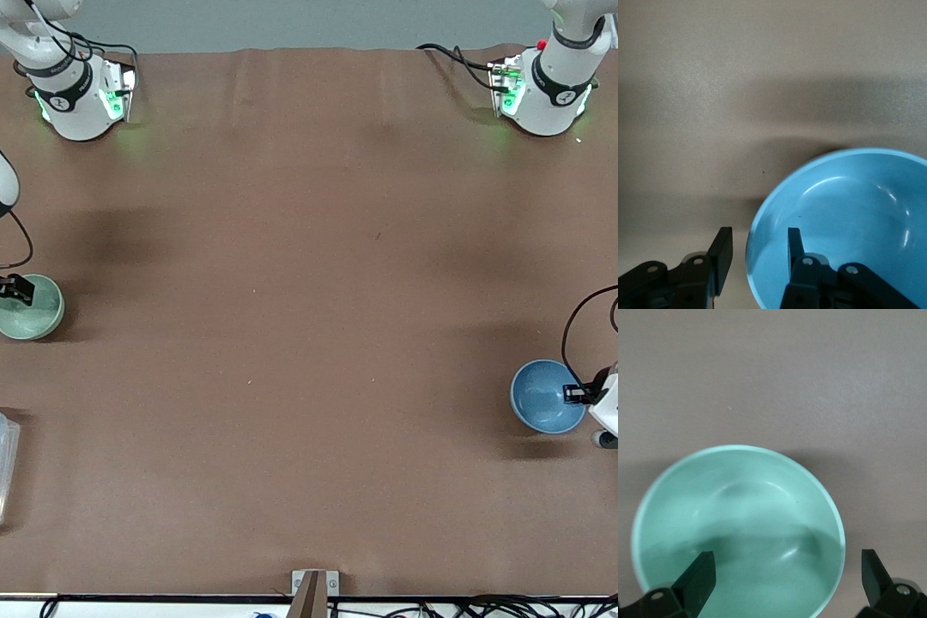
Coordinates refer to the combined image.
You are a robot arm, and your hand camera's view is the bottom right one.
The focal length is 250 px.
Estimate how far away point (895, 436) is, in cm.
19.9
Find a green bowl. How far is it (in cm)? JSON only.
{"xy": [739, 521], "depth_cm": 19.9}
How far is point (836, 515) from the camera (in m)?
0.17
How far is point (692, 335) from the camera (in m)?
0.19
